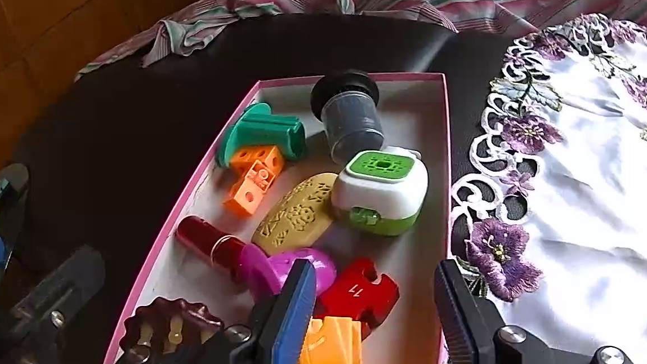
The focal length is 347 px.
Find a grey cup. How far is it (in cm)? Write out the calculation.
Position in the image: (351, 115)
Opposite edges: (323, 125), (378, 101)
Apparent size = sqrt((378 - 323)^2 + (125 - 101)^2) = 60 px
Physical size ≈ 4.6 cm
Distance = focal length * physical size / apparent size = 347 * 4.6 / 60 = 26.6 cm
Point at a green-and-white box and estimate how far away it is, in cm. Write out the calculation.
Position in the image: (382, 187)
Opposite edges: (337, 176), (423, 202)
Apparent size = sqrt((423 - 337)^2 + (202 - 176)^2) = 90 px
Physical size ≈ 5.0 cm
Distance = focal length * physical size / apparent size = 347 * 5.0 / 90 = 19.3 cm
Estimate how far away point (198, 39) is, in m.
0.53
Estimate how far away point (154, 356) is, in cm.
6.4
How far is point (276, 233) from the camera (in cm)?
20.0
